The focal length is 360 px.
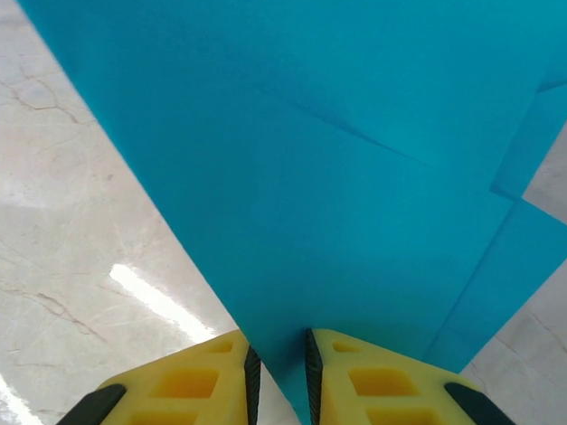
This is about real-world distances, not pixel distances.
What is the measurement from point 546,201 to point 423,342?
0.055m

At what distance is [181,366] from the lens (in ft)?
0.226

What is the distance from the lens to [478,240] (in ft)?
0.340

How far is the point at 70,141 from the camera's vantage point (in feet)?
0.434

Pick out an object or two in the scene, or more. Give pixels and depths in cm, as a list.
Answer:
- paper [336, 174]: 10.1 cm

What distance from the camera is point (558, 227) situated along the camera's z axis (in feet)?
0.337

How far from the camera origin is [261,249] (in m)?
0.089

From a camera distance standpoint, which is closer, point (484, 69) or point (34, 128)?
point (484, 69)

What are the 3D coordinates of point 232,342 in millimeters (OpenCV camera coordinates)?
(-12, 29, 80)

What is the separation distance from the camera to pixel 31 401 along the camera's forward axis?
0.126 m

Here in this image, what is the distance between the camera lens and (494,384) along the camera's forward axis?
0.338ft

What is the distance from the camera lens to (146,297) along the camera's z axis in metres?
0.122

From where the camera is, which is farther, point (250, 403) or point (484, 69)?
point (484, 69)

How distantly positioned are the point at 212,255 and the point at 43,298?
0.285 ft

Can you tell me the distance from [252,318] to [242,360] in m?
0.018

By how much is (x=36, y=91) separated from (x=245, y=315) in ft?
0.406

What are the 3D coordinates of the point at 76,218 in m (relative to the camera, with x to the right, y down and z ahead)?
(-0.077, 0.002, 0.129)

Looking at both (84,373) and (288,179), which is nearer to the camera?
(288,179)
